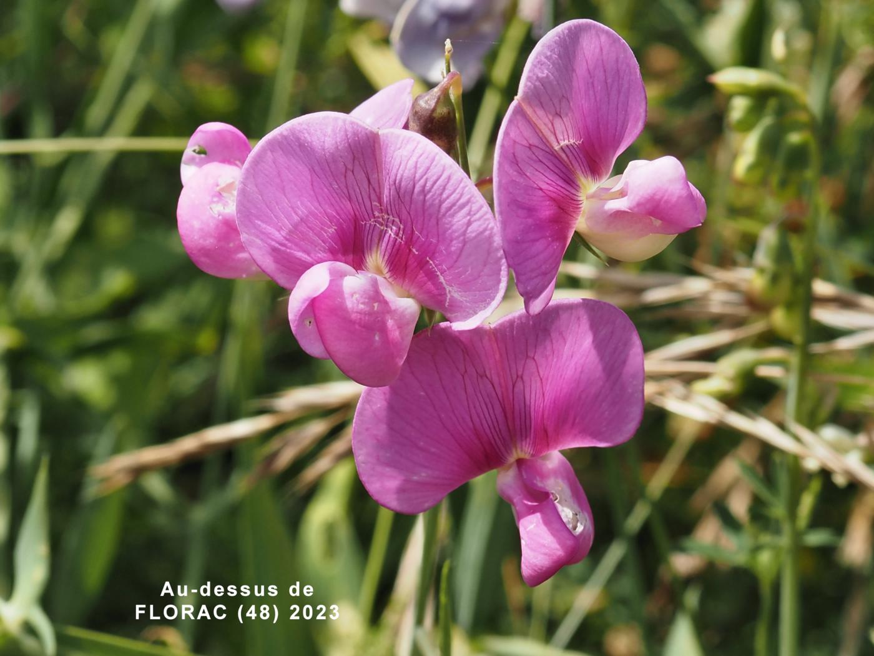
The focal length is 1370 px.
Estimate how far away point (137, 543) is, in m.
0.209
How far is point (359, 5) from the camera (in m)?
0.168
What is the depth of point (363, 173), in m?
0.106
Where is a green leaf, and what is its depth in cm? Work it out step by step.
Position in the image: (473, 546)
Endpoints: (462, 628), (485, 474)
Apparent span = √((485 − 462)² + (628 − 474)²) = 156 px
Real span ≈ 1.8 cm
Depth = focal length × real span / apparent span = 1370 × 1.8 / 156 = 15.8 cm
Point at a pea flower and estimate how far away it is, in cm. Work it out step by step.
Position in the image: (507, 420)
Endpoints: (360, 475), (640, 370)
Apparent span = √((640 − 360)² + (475 − 370)²) = 299 px
Real span ≈ 2.4 cm
Depth = focal length × real span / apparent span = 1370 × 2.4 / 299 = 11.0 cm
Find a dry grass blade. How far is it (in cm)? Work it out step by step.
Position in the image: (224, 433)
Endpoints: (95, 478), (360, 386)
Apparent span = √((360 − 95)² + (478 − 386)²) = 281 px
Real span ≈ 3.1 cm
Depth = focal length × real span / apparent span = 1370 × 3.1 / 281 = 15.1 cm
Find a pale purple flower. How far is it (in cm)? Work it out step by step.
Position in the image: (580, 162)
Endpoints: (544, 306), (580, 20)
Apparent span = √((580 − 544)² + (306 − 20)²) = 288 px
Real span ≈ 2.3 cm
Depth = focal length × real span / apparent span = 1370 × 2.3 / 288 = 10.9 cm
